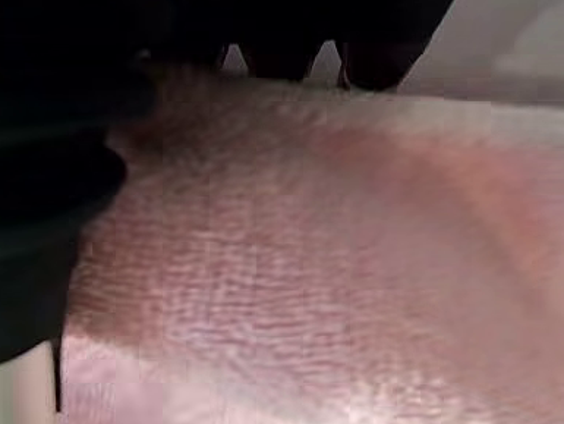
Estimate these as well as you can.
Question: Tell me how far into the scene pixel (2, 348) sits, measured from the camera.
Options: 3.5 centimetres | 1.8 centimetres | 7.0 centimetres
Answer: 7.0 centimetres

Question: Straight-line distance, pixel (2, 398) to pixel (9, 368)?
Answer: 0.6 centimetres

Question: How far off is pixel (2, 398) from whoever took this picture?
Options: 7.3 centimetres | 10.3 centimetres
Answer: 7.3 centimetres

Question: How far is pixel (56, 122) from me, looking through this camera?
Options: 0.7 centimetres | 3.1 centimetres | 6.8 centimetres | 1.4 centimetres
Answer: 6.8 centimetres

